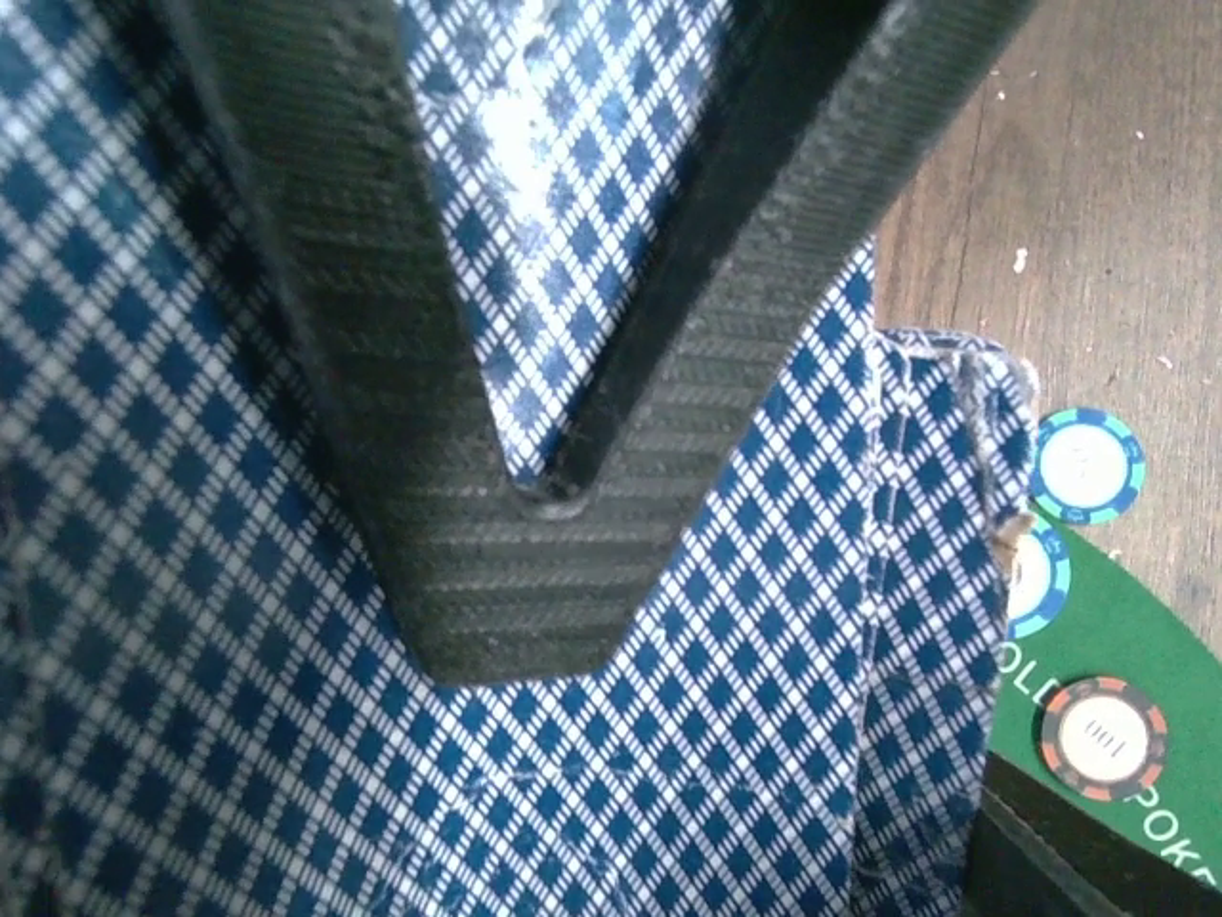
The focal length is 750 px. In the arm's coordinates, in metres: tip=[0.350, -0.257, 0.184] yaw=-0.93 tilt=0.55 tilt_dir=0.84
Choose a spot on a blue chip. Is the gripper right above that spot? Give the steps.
Blue chip: pixel (1089, 478)
Going straight down, the gripper lands at: (623, 738)
Gap right in the image ≈ 0.139 m
Gap up in the image ≈ 0.045 m
Image right, in the arm's axes = (cos(yaw), sin(yaw)) = (cos(-0.93), sin(-0.93)) = (0.598, -0.802)
Image up, in the arm's axes = (-sin(yaw), cos(yaw)) = (0.802, 0.598)
Move = gap right * image right + gap up * image up = 0.139 * (0.598, -0.802) + 0.045 * (0.802, 0.598) = (0.119, -0.085) m
Goal = tip + move = (0.350, -0.257) + (0.119, -0.085) = (0.469, -0.342) m
Length of the move = sqrt(0.119^2 + (-0.085)^2) = 0.146 m
Lined up (within 0.02 m)? 0.146 >= 0.02, so no
